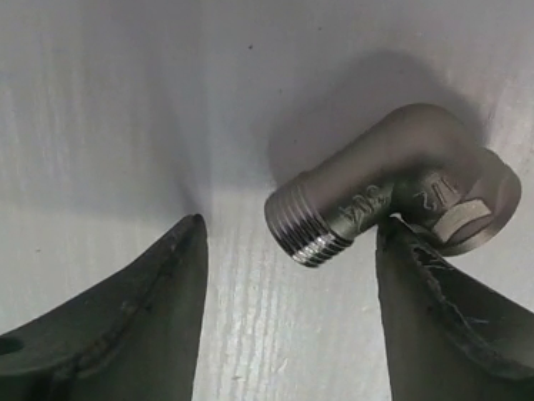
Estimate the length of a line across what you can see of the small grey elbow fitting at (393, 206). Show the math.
Real size: about 4.9 cm
Edges: (306, 265), (483, 147)
Size in pixels = sqrt((483 - 306)^2 + (265 - 147)^2) = 213 px
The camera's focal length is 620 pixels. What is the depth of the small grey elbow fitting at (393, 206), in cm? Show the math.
Depth = focal length * real size / size in pixels = 620 * 4.9 / 213 = 14.3 cm
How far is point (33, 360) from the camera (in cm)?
6.7
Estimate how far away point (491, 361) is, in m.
0.065
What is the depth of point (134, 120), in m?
0.138
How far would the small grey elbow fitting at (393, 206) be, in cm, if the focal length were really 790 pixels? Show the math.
Depth = focal length * real size / size in pixels = 790 * 4.9 / 213 = 18.2 cm
